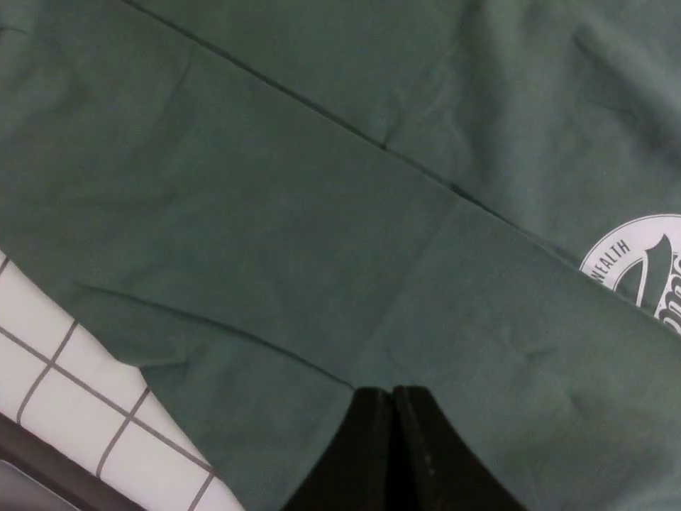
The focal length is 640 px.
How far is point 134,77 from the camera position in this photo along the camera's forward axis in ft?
1.095

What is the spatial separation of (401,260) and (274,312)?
0.212 feet

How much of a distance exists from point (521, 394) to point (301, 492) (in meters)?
0.221

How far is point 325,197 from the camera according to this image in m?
0.305

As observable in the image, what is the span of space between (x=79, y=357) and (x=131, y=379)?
0.029m

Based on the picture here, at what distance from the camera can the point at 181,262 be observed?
1.035 feet

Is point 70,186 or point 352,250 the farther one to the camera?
point 70,186

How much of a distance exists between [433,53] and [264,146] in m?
0.091

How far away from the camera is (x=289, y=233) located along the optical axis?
306 millimetres

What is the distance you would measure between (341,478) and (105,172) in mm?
280

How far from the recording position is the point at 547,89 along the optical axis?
29.1 cm

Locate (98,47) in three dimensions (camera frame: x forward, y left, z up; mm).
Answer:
(341, 124, 107)

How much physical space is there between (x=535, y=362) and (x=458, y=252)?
0.196 feet

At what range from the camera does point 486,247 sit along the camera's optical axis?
11.43 inches

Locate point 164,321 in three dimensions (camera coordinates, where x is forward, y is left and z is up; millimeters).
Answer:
(314, 85, -32)

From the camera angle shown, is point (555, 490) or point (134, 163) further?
point (134, 163)

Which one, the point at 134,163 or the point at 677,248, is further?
the point at 134,163

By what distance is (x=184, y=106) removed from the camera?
0.325m

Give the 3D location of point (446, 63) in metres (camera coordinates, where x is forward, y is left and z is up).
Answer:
(0.300, -0.049, 0.089)

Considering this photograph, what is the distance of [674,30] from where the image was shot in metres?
0.284

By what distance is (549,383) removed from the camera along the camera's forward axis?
0.281 metres
